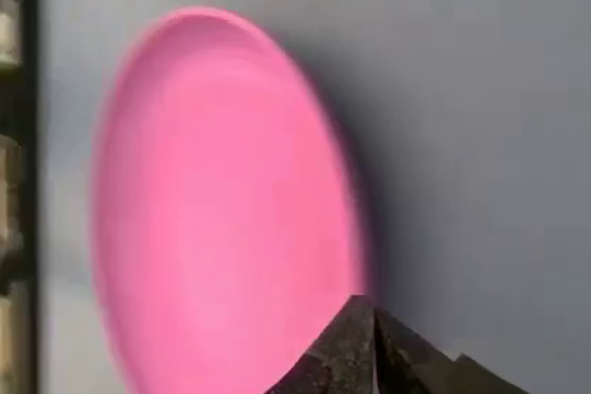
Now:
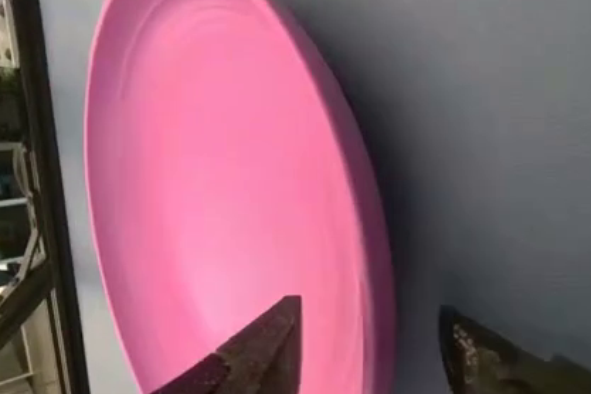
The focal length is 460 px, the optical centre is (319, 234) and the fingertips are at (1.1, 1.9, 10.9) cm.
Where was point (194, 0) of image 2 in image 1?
[220, 50]
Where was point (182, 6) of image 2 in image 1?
[207, 53]
